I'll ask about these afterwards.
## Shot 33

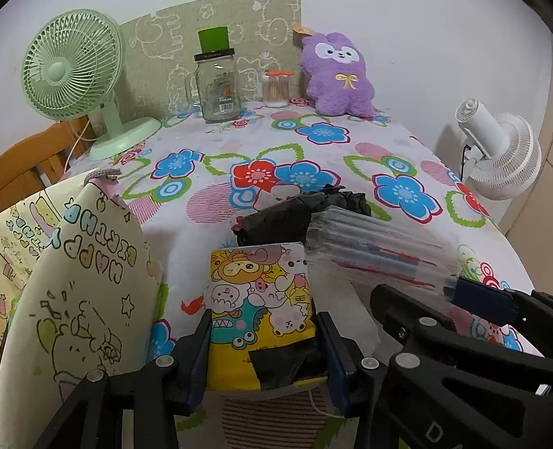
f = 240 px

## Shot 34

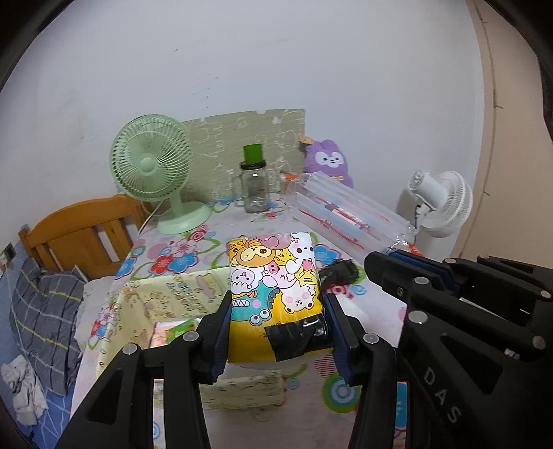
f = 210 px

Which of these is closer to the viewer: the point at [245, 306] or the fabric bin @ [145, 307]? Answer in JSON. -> {"result": "point at [245, 306]"}
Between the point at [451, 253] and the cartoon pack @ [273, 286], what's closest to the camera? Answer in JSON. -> {"result": "cartoon pack @ [273, 286]"}
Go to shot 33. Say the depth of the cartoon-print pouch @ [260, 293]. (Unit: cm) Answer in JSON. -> {"result_cm": 10.8}
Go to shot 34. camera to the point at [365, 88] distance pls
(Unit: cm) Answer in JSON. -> {"result_cm": 55.7}
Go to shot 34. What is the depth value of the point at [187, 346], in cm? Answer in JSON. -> {"result_cm": 6.8}
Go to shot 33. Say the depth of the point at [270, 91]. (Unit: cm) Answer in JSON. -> {"result_cm": 45.2}
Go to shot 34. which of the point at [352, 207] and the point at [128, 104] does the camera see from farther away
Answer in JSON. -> {"result": "point at [128, 104]"}
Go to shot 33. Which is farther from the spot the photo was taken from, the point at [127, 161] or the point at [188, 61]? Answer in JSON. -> {"result": "point at [188, 61]"}
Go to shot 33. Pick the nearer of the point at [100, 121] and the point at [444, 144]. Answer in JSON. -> {"result": "point at [100, 121]"}
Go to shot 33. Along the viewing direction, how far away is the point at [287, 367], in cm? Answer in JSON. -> {"result_cm": 8.4}
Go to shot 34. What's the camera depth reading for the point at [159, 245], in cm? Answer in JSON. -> {"result_cm": 49.5}
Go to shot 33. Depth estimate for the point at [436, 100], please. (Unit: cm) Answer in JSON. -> {"result_cm": 52.9}
